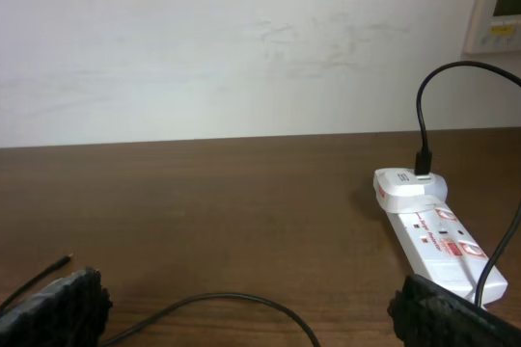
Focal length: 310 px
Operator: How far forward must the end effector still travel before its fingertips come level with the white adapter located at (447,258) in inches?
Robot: roughly 6.3 inches
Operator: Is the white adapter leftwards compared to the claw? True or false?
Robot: false
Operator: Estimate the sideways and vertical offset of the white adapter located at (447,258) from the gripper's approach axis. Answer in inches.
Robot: right by 7.1 inches, down by 4.8 inches
